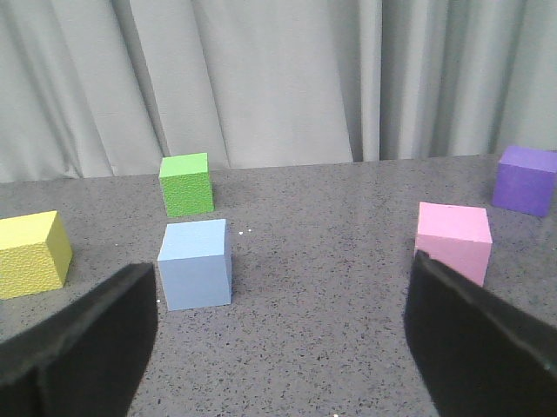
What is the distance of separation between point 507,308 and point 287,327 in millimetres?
322

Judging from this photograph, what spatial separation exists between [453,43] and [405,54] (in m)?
0.08

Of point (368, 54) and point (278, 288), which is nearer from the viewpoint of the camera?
point (278, 288)

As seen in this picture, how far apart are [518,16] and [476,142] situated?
0.19 metres

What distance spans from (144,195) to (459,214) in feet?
1.39

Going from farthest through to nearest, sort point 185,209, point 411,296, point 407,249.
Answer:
point 185,209 → point 407,249 → point 411,296

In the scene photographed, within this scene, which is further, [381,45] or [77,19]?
[381,45]

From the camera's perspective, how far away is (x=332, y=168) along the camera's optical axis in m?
0.66

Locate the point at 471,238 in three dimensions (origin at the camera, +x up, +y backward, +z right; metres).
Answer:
(-0.044, -0.383, 0.171)

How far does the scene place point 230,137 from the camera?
0.67 m

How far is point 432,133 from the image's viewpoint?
69.7cm

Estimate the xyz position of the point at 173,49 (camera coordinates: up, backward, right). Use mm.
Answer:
(192, -591, -145)

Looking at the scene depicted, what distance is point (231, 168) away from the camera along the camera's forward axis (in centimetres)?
68.8

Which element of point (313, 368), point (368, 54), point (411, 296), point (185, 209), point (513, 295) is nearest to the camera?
point (411, 296)

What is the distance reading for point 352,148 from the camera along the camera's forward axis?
0.69m

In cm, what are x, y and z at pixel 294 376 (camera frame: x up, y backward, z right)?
(-14.8, -33.8, 1.2)

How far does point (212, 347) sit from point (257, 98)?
1.271 feet

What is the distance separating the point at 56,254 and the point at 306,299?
262 millimetres

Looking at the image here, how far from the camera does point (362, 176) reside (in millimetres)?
631

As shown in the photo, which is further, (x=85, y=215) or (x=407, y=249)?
(x=85, y=215)

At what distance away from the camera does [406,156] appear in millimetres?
691

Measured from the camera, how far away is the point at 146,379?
345 millimetres

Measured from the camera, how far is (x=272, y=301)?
414mm
